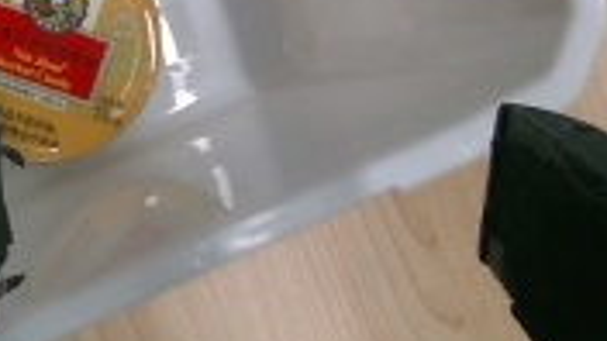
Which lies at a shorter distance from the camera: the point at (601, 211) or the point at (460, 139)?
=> The point at (601, 211).
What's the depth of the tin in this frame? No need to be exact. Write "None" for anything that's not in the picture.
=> 21 cm.
